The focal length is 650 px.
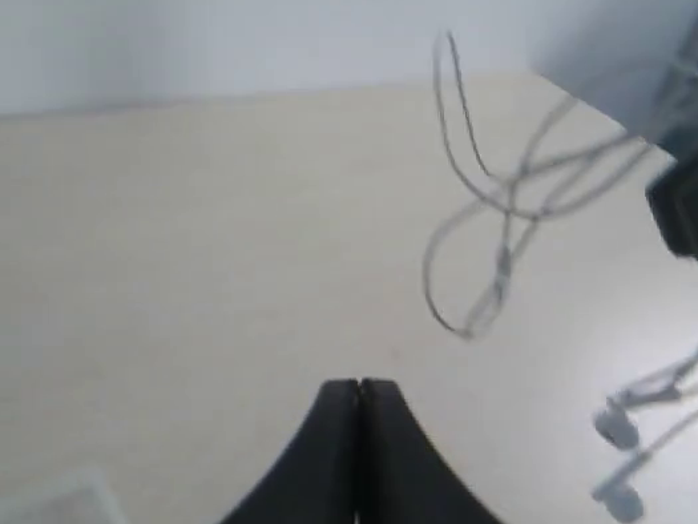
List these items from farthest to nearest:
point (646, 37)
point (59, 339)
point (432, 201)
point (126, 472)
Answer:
point (646, 37) > point (432, 201) > point (59, 339) > point (126, 472)

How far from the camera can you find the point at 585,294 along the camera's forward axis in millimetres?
591

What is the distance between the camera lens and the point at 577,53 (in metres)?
1.063

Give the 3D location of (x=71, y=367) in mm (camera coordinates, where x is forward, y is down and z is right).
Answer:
(406, 64, -169)

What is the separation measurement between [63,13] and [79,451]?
37.1 centimetres

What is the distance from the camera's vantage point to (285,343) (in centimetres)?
46.0

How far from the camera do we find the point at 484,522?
0.244 ft

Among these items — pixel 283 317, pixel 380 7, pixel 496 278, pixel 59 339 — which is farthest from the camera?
pixel 380 7

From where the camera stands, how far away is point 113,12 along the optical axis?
0.571 m

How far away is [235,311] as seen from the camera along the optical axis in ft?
1.559

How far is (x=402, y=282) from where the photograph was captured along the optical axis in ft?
1.790

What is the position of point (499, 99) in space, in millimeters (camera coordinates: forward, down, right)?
(938, -235, 217)

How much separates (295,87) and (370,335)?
14.67 inches

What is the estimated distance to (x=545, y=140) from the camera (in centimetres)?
85.4

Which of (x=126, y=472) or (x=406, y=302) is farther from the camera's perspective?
(x=406, y=302)

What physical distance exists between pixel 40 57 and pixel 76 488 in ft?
1.256

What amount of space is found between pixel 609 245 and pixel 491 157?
17.9cm

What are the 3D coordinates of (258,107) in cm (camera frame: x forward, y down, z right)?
(73.7, -17.5, -10.2)

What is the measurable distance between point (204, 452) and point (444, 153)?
0.489 metres

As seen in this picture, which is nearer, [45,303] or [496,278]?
[45,303]

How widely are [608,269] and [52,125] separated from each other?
545mm

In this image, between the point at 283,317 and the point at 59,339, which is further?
the point at 283,317

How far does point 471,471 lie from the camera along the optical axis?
1.341 ft
